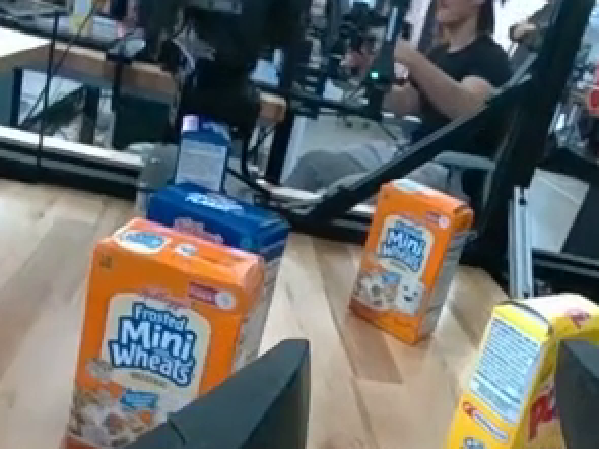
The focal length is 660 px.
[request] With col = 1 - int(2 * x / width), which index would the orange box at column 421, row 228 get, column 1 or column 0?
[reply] Column 0.
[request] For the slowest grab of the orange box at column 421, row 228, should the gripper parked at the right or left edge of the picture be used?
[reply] Left.
